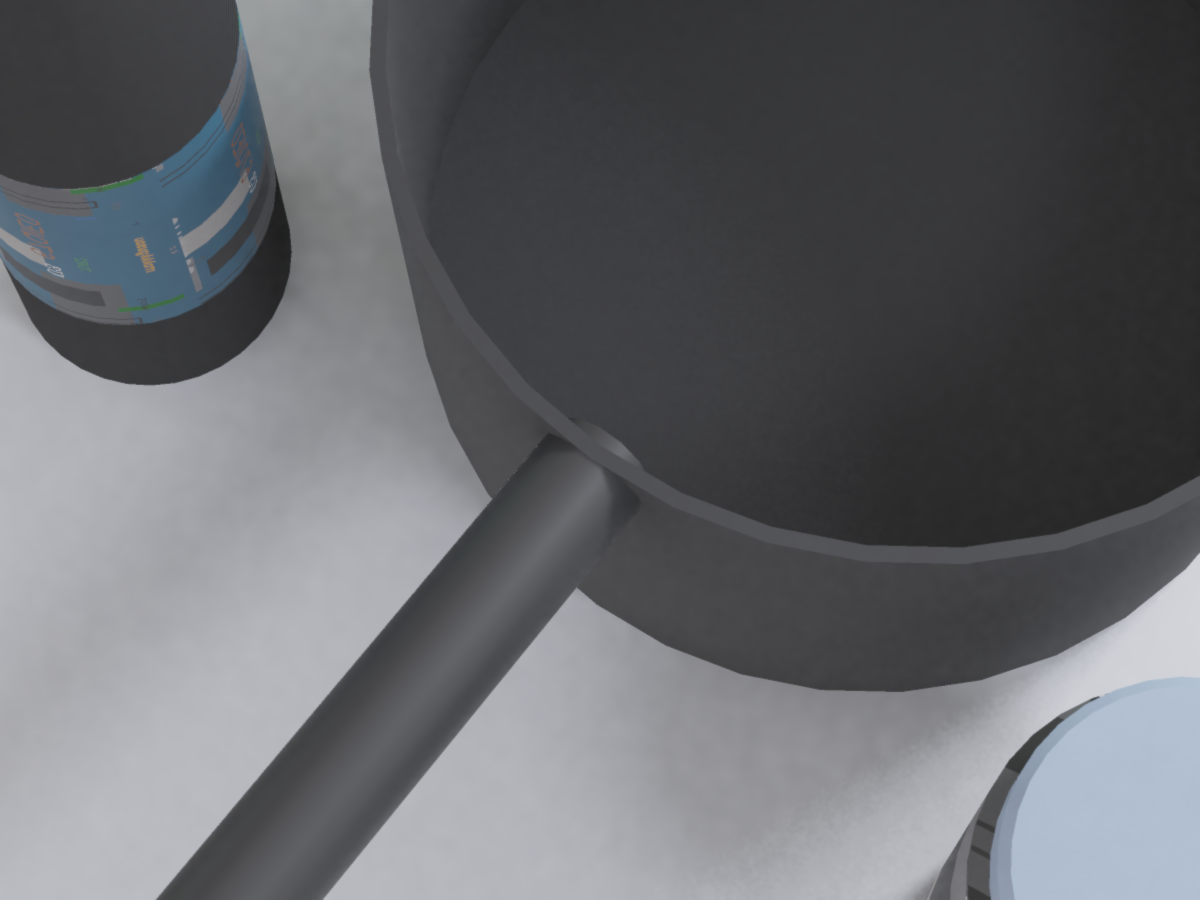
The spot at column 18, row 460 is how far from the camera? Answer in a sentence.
By my estimate, the spot at column 18, row 460 is 70.4 cm from the camera.
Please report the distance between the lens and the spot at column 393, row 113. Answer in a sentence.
The spot at column 393, row 113 sits 61.6 cm from the camera.
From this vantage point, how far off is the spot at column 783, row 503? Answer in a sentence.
The spot at column 783, row 503 sits 69.8 cm from the camera.
